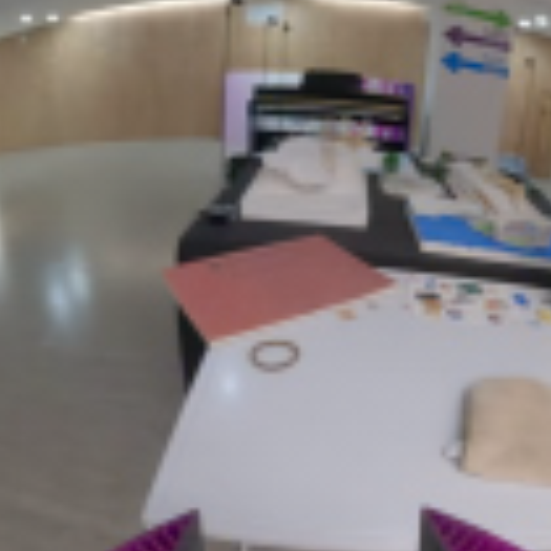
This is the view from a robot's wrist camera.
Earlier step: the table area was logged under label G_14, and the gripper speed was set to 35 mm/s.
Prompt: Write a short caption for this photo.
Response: A white table with a pink sheet, a ring and a beige pouch-like item stands in front of a dark table of assorted items.

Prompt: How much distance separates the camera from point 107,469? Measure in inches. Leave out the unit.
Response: 53.6

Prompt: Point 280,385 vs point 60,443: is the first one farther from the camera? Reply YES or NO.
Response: NO

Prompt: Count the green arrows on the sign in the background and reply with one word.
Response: One

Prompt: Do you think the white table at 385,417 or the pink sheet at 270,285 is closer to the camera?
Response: white table

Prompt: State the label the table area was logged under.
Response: It was logged under G_14.

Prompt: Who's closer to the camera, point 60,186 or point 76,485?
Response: point 76,485

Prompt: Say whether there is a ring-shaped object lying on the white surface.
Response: Yes, a thin ring-shaped object is lying on the white surface.

